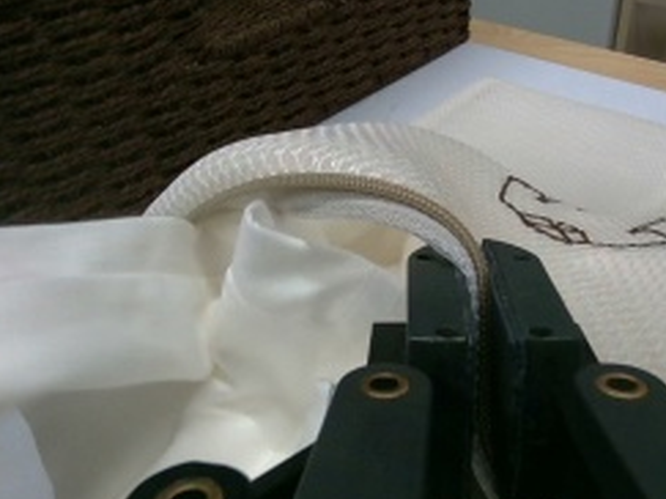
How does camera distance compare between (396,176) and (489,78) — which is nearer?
(396,176)

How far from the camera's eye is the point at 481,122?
346mm

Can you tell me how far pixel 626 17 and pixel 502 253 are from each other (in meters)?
1.42

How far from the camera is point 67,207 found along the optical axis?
0.926ft

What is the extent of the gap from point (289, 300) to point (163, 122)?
0.18 metres

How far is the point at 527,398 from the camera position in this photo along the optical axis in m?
0.08

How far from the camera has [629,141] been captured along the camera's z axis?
309 millimetres

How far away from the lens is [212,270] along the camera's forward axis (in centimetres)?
17.2

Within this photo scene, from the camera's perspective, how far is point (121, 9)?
0.27 meters

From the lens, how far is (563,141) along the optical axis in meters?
0.32

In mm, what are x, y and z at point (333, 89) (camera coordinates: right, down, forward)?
(1, -98, 368)

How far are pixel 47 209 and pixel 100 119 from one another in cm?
4.5

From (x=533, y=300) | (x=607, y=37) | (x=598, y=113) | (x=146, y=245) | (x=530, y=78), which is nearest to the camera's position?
(x=533, y=300)

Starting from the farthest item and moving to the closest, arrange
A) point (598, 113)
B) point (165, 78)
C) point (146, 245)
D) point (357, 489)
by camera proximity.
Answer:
1. point (598, 113)
2. point (165, 78)
3. point (146, 245)
4. point (357, 489)

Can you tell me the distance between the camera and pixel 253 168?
0.479 feet

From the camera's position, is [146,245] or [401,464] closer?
[401,464]

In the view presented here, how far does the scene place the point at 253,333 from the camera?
16.2 cm

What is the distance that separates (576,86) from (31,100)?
0.31 m

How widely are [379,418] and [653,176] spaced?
0.27 m

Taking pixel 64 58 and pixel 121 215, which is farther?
pixel 121 215

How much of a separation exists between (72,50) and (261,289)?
16.5cm

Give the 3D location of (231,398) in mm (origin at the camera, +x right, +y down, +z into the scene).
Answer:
(-28, 42, 172)

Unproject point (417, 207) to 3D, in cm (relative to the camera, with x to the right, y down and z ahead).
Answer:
(1.7, -0.8, 11.7)
